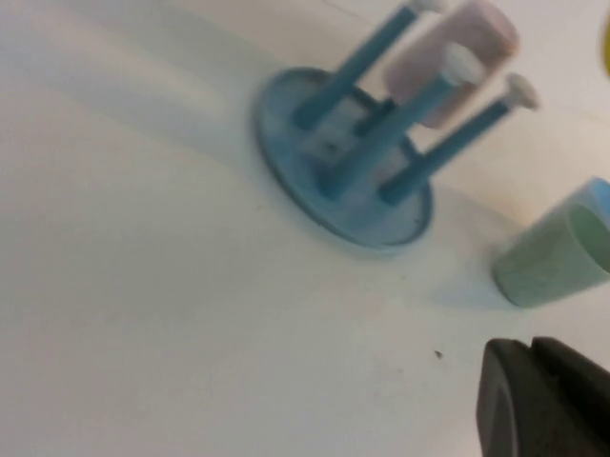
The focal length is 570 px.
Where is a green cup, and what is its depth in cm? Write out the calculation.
Pixel: (558, 259)
Edges: (535, 225), (573, 293)
Apparent size = √((573 - 535)² + (293 - 225)²) = 78 px
Real size ≈ 6.7 cm
Depth = focal length · real size / apparent size = 570 · 6.7 / 78 = 49.0 cm
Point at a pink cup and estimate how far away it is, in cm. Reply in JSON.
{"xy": [479, 28], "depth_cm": 42.8}
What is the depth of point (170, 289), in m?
0.32
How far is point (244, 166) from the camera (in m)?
0.42
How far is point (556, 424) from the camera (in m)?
0.08
